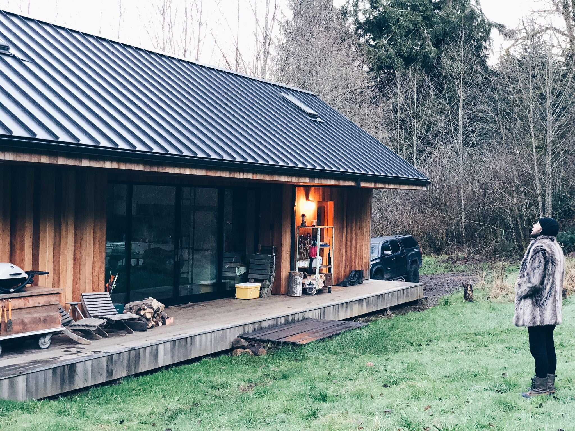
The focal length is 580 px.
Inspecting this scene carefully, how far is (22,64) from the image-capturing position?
27.5ft

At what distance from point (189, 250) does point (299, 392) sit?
5.19m

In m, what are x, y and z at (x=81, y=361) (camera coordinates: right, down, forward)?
(-2.35, 1.67, 6.66)

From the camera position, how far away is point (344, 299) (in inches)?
468

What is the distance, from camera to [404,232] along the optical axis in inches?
1017

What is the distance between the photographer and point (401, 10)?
30.6m

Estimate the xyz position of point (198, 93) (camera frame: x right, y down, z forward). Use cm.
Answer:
(-174, -237, 1139)

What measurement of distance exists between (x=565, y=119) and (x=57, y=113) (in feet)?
61.5

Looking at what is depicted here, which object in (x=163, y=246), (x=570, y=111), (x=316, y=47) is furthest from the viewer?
(x=316, y=47)

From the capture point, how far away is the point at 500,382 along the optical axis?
655 cm

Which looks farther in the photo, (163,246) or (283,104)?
(283,104)

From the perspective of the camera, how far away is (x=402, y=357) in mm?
8102

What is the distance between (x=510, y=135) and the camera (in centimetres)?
2278

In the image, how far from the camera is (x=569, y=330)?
380 inches

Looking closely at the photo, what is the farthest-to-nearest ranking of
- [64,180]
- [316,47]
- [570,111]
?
[316,47] → [570,111] → [64,180]

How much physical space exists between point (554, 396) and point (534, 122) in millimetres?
18261

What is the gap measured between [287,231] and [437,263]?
40.6ft

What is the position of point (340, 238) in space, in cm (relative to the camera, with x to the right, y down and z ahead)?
(129, 56, 1419)

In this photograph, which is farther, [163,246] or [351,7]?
[351,7]

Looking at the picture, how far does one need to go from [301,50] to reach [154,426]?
2373 cm

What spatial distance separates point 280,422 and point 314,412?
35 cm

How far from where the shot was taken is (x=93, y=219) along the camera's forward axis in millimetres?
8859
